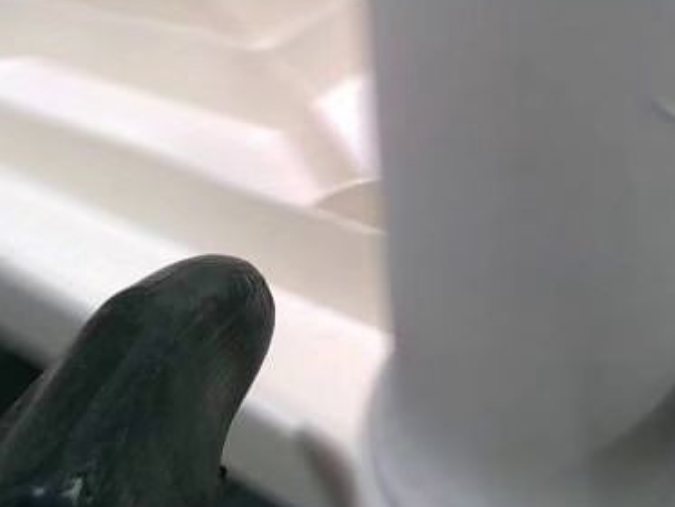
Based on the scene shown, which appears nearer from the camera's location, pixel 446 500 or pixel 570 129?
pixel 570 129

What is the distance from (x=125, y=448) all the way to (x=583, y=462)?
0.04 meters

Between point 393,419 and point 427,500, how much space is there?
1.0 cm

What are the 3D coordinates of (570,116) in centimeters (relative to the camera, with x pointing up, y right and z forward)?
(1.1, 1.8, 5.5)

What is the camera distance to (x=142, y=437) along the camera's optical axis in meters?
0.07

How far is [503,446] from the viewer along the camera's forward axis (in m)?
0.08

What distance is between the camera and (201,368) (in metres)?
0.08

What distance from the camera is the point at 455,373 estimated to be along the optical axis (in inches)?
2.92

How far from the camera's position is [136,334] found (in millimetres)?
73

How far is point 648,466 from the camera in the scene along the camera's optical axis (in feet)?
0.25

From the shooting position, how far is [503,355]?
0.07m

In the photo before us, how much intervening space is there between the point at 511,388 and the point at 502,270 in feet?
0.05

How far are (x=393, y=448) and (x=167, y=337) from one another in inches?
1.27

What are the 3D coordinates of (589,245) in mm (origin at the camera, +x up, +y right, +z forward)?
(1, 21, 61)

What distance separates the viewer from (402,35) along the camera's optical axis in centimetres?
6.0

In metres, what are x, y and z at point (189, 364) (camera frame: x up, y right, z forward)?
(-0.011, -0.014, 0.074)

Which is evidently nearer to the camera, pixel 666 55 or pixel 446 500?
pixel 666 55

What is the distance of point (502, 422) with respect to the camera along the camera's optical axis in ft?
0.24

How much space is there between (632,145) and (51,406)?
53mm
